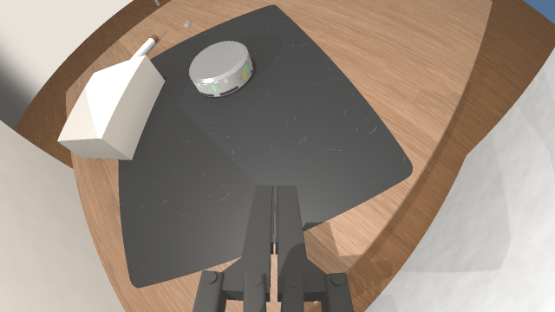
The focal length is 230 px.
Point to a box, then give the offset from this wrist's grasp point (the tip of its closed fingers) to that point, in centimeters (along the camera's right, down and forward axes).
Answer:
(113, 111), offset (-20.7, -7.5, 12.4)

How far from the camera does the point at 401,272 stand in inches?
26.57

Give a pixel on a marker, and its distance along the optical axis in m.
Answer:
[146, 47], 0.392 m

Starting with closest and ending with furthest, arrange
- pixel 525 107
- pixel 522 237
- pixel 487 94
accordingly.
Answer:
pixel 522 237 → pixel 525 107 → pixel 487 94

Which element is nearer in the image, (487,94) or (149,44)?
(149,44)

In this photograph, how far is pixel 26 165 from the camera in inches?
14.21

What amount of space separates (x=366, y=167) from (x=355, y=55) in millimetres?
167

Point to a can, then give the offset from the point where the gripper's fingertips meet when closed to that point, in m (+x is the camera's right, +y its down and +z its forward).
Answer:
(221,68), offset (-0.068, -0.126, 0.153)

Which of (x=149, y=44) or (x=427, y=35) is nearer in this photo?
(x=427, y=35)

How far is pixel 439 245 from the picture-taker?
1.760 feet

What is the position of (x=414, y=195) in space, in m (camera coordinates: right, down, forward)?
(0.562, 0.161, 0.823)

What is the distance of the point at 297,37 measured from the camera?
325 mm

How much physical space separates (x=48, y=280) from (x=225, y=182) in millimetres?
438

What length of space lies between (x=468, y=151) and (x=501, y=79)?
0.785m

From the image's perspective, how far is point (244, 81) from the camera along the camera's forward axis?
0.940 feet

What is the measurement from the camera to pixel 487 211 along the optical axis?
373 millimetres

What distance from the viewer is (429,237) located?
0.664 meters

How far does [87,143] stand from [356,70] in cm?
37.7

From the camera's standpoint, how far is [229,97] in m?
0.290

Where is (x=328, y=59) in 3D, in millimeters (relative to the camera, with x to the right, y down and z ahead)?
(69, -132, 291)
